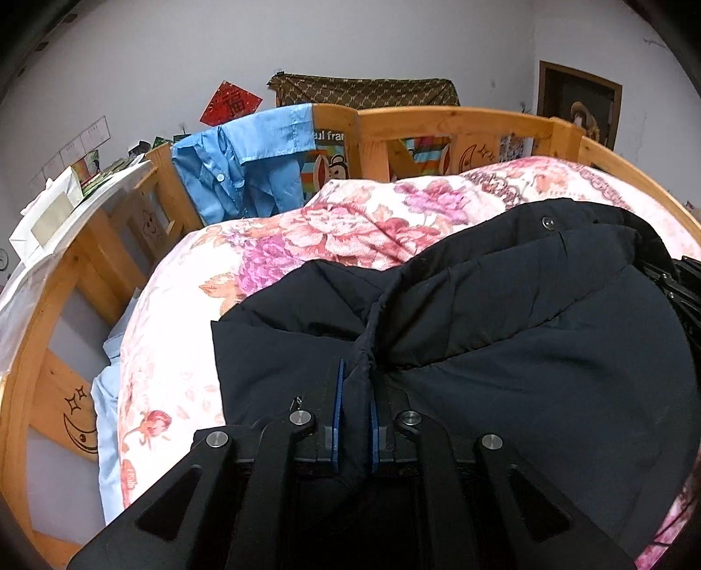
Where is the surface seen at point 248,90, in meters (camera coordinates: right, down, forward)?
(-0.694, -1.352, 1.259)

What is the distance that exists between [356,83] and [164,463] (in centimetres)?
206.5

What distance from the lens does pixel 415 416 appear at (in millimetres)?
80

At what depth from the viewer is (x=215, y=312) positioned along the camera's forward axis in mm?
246

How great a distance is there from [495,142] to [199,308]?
58.0 cm

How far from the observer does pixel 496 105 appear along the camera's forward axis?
1712mm

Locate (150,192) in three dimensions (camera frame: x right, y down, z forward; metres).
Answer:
(-0.565, -0.291, 0.537)

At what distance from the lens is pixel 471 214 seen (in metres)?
0.32

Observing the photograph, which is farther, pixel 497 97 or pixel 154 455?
pixel 497 97

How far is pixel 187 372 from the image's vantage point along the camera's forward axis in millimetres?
195

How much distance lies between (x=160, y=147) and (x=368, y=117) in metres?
0.63

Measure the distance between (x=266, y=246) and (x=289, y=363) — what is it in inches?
7.52

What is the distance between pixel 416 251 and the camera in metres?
0.29

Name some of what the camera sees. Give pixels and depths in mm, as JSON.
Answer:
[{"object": "floral quilt", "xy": [307, 246], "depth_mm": 316}]

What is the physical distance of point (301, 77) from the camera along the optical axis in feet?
4.25

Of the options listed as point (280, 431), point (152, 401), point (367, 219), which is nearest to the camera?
point (280, 431)

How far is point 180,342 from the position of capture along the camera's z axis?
0.703 ft

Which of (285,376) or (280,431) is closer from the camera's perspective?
(280,431)
